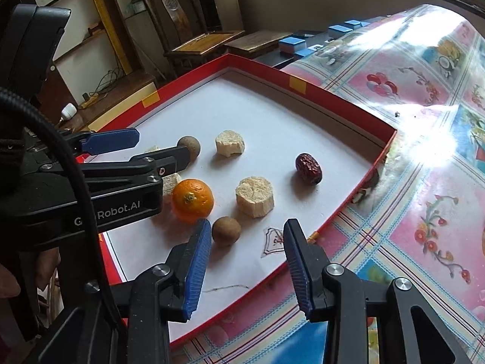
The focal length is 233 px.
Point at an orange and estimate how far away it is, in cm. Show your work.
Location: (192, 200)
Opposite edges: (172, 210), (211, 190)
Size in pixels = √((211 − 172)² + (210 − 190)²) = 44 px
Physical size ≈ 3.3 cm
Distance = focal length × physical size / size in pixels = 233 × 3.3 / 44 = 17.5 cm
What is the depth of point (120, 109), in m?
1.449
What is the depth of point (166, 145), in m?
0.252
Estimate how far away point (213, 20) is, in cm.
155.8
